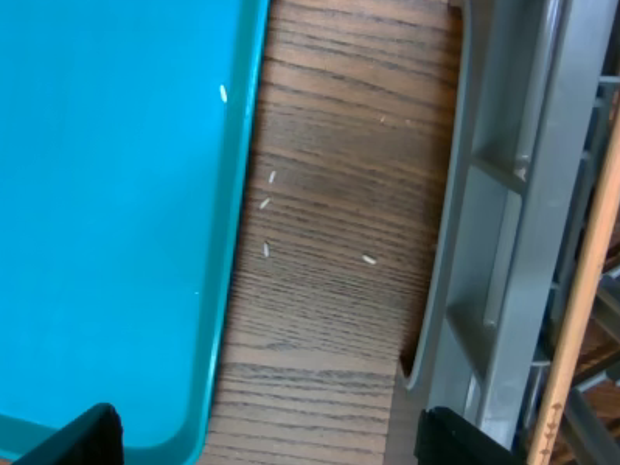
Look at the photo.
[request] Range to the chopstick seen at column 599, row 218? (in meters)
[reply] 0.114 meters.
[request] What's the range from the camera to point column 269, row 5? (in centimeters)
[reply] 20.3 centimeters.
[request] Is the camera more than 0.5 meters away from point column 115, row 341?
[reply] No.
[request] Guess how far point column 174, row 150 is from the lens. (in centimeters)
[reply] 22.0 centimeters.
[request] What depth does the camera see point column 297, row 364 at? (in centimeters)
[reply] 24.8 centimeters.
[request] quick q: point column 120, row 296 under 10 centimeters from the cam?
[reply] No.
